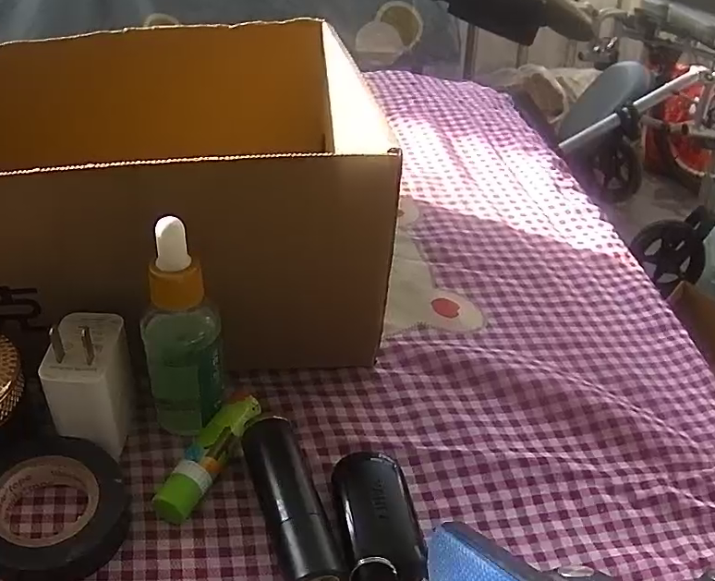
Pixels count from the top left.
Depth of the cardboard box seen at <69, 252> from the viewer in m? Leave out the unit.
0.259

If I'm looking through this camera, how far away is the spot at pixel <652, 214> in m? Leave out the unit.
1.470

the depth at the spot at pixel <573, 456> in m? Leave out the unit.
0.287

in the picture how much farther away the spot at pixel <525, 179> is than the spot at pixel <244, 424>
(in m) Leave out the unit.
0.229

